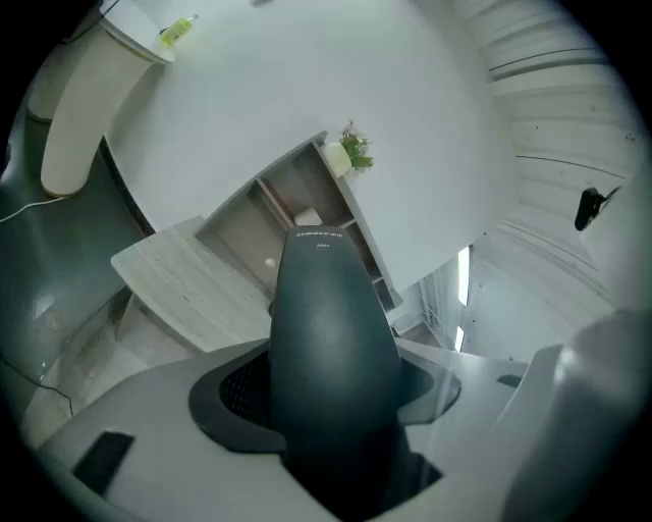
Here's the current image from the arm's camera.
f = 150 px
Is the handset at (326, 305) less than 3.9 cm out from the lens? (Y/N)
N
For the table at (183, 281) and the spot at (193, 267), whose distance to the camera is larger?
the spot at (193, 267)
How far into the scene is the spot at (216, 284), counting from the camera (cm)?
approx. 48 cm
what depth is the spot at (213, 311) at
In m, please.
approx. 0.41 m
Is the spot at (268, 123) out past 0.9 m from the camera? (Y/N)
N
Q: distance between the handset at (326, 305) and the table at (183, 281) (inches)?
approx. 20 in
